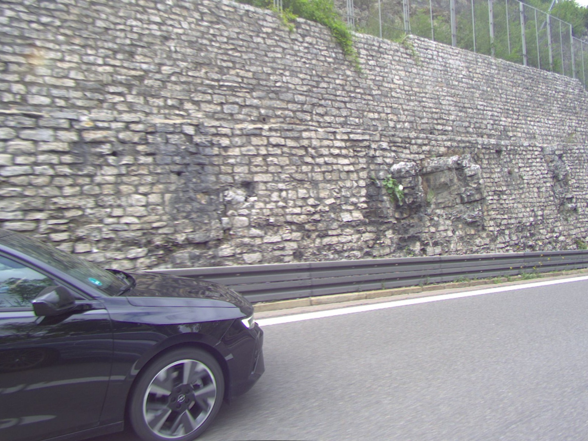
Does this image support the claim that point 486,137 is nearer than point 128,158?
No

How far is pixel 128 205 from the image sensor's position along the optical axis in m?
5.89

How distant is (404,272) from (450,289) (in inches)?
41.5

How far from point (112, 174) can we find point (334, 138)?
513 centimetres

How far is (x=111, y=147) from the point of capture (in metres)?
5.90

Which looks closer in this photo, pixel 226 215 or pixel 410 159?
pixel 226 215

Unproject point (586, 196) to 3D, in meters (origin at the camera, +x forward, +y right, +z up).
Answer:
(16.46, 12.67, 1.02)

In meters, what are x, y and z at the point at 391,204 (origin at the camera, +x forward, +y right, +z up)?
(9.49, 2.50, 0.40)

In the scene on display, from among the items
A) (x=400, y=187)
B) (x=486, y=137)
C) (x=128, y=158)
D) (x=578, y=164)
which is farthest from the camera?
(x=578, y=164)

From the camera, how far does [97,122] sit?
5896 millimetres

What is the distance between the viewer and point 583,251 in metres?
14.0

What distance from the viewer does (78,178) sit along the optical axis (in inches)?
218

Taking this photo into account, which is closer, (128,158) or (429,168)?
(128,158)

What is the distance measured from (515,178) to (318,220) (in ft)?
30.2

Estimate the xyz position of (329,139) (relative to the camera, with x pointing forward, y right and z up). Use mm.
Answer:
(8726, 848, 1853)

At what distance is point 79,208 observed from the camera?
551 centimetres

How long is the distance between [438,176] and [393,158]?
5.65 feet

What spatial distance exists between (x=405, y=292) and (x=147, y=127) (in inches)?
238

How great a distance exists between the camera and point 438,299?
7349mm

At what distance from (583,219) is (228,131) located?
15.9 meters

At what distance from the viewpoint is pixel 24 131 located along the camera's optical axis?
5.31m

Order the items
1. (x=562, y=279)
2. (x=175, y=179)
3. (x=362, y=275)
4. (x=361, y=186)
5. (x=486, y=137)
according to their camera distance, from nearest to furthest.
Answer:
(x=175, y=179) → (x=362, y=275) → (x=361, y=186) → (x=562, y=279) → (x=486, y=137)

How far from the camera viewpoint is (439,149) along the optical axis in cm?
1116
